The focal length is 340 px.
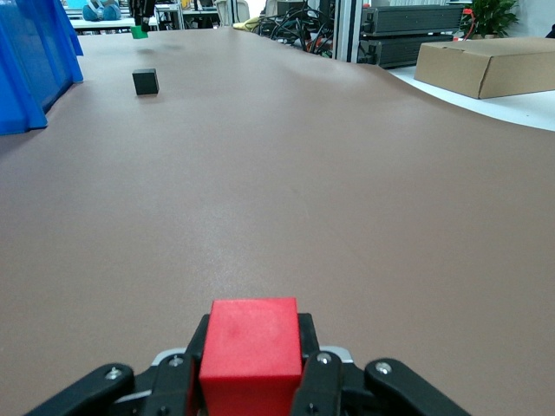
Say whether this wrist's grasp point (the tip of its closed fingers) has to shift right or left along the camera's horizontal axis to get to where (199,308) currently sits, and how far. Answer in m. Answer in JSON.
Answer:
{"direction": "left", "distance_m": 0.032}

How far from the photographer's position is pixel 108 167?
0.329 metres

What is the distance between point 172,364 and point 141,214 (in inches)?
6.54

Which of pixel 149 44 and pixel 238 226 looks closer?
pixel 238 226

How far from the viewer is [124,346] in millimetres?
160

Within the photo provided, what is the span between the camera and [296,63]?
0.797 metres

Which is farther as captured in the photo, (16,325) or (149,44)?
(149,44)

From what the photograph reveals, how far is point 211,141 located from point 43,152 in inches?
7.16

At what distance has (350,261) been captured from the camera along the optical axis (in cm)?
21.0

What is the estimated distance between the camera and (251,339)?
11.9 cm

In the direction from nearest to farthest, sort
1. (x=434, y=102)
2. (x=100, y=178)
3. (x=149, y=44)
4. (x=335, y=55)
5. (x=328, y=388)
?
(x=328, y=388)
(x=100, y=178)
(x=434, y=102)
(x=335, y=55)
(x=149, y=44)

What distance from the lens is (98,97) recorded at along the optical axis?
556 millimetres

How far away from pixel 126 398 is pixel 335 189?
8.63 inches

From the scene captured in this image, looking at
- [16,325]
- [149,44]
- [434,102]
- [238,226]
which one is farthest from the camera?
[149,44]

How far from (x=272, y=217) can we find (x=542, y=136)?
0.353 m

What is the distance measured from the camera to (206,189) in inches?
11.38

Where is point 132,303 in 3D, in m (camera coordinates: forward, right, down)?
(0.183, -0.081, 0.052)

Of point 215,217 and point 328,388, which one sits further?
point 215,217

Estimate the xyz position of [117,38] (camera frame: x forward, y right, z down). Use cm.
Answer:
(128.9, -62.9, -66.3)

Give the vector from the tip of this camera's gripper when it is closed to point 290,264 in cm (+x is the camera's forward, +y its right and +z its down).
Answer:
(4.4, 1.8, -2.5)

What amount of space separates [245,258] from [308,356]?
100 mm

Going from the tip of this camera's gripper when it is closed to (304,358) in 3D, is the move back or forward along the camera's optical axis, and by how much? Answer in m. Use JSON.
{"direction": "back", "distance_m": 0.043}

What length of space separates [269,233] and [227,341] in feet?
0.399

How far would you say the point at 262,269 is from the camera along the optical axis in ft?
0.669

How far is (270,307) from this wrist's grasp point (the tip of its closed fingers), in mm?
41

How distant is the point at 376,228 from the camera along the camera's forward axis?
239mm

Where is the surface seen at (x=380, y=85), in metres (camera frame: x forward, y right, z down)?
(0.599, 0.180, -0.223)
